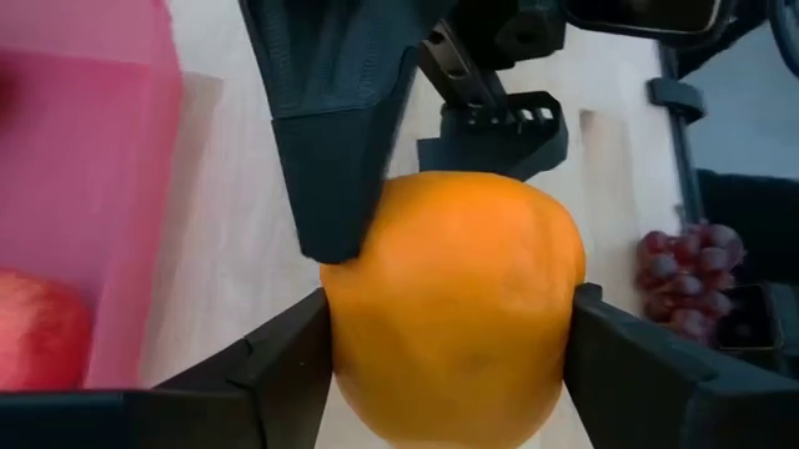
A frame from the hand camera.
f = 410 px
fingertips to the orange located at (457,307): 2.5 centimeters.
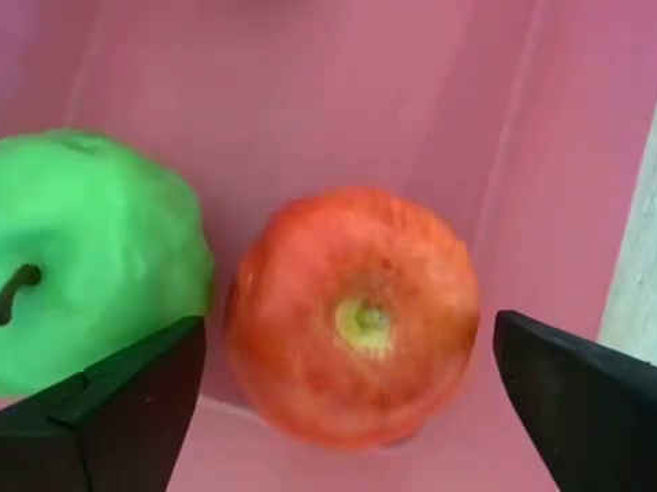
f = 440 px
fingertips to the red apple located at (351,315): 1.0 centimeters.
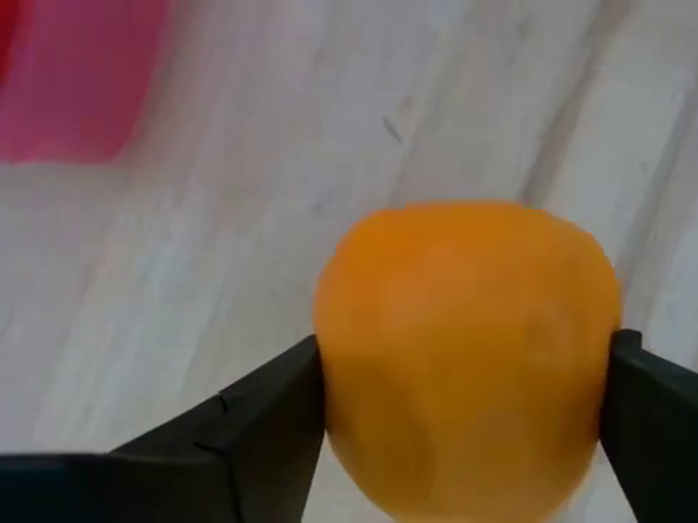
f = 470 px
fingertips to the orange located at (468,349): 2.4 centimeters.
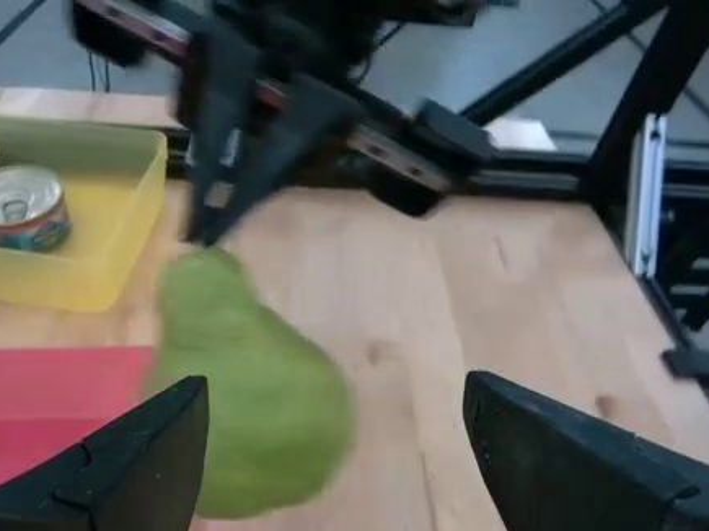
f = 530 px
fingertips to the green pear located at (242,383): 5.7 centimeters.
